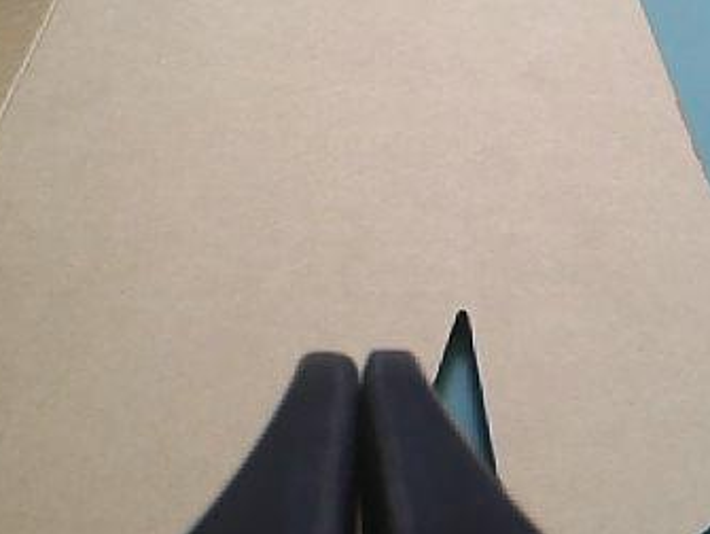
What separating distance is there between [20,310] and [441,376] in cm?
12.8

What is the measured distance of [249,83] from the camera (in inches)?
15.86

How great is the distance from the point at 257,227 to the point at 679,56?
206 millimetres

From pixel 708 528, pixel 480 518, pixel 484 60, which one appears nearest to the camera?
pixel 480 518

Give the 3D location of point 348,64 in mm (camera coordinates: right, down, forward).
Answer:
(-3, -81, 413)

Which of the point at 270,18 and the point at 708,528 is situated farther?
the point at 270,18

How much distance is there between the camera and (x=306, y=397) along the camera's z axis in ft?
0.35

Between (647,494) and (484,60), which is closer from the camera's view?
(647,494)

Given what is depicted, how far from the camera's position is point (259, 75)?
40.8cm

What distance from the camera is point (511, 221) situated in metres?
0.35

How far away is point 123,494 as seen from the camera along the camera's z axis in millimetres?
275

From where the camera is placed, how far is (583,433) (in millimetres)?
289

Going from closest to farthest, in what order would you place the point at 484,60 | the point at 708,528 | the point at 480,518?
1. the point at 480,518
2. the point at 708,528
3. the point at 484,60

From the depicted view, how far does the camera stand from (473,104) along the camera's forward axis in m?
0.40

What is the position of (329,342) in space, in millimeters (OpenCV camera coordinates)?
(-8, 22, 313)

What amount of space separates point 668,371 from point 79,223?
0.19 metres

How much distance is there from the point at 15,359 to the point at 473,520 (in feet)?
0.80

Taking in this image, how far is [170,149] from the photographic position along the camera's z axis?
1.227 feet

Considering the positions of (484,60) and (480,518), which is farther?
(484,60)

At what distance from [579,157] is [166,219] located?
0.484 ft

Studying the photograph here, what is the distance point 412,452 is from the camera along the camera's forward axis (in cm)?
9.7

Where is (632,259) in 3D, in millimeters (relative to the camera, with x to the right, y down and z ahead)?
(89, -3, 339)

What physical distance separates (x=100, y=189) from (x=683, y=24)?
0.866ft
